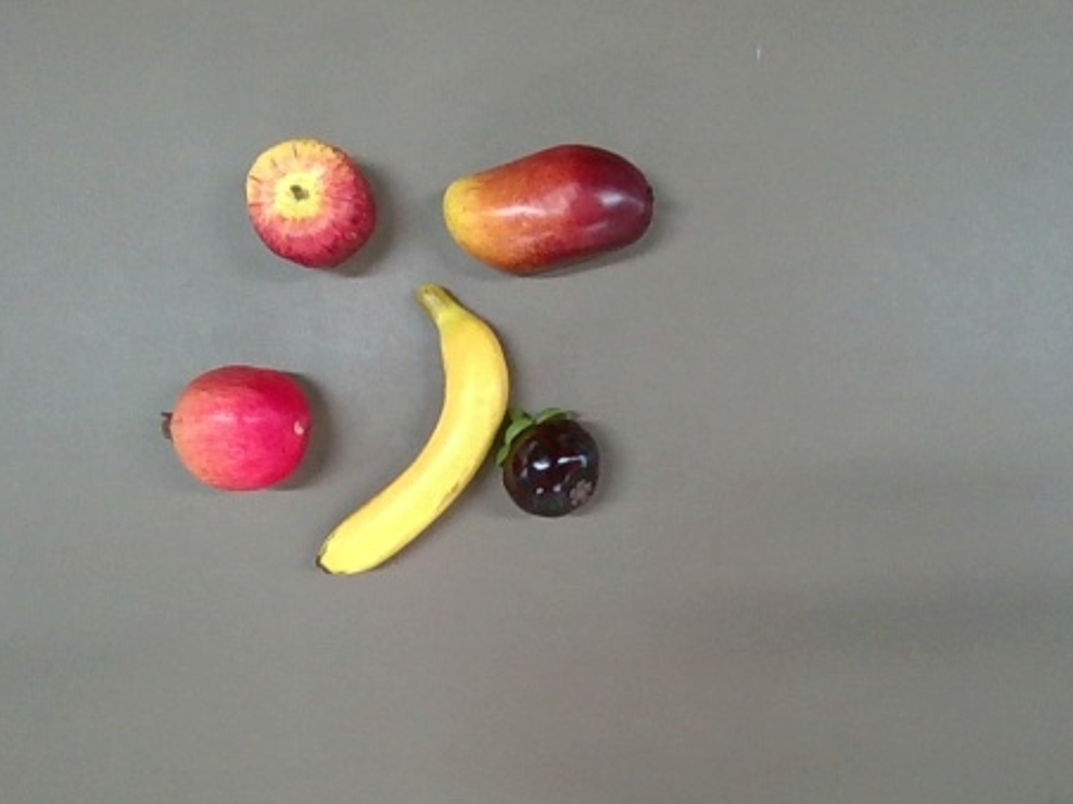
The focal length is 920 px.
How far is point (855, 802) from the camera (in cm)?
62.2
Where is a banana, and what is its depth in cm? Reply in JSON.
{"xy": [388, 522], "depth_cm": 56.3}
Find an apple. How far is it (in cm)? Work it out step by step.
Position in the image: (309, 198)
Edge pixels: (259, 236), (360, 169)
Size in the image = √((360 - 259)² + (236 - 169)²) = 121 px
True size ≈ 6.8 cm
Distance from the camera = focal length × true size / size in the image = 920 × 6.8 / 121 = 51.7 cm
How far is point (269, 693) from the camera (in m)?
0.622
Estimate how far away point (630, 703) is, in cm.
61.6
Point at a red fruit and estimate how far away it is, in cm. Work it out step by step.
Position in the image: (240, 420)
Edge pixels: (164, 428), (309, 428)
Size in the image = 309 - 164 = 145 px
True size ≈ 8.3 cm
Distance from the camera = focal length × true size / size in the image = 920 × 8.3 / 145 = 52.7 cm
